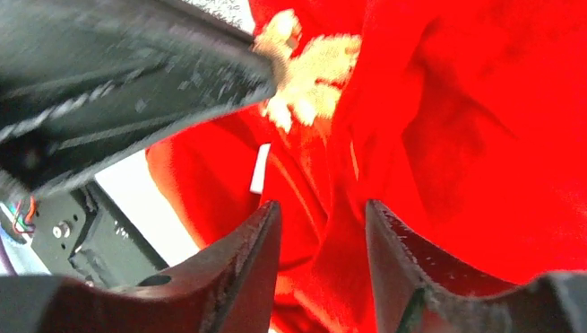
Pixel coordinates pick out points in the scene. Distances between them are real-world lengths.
- pixel <54, 13> to pixel <209, 290> dist: 2.7 inches
- true distance pixel <270, 89> to pixel <41, 55>: 2.4 inches
- estimated 3D distance, pixel <450, 87> to pixel <221, 9>: 5.4 inches
- measured depth of pixel <221, 9>: 8.9 inches
- pixel <270, 89> range from camera: 5.0 inches
- depth reading for pixel <209, 290>: 2.7 inches
- camera range to pixel <54, 13>: 3.4 inches
- pixel <41, 55> depth estimate: 3.9 inches
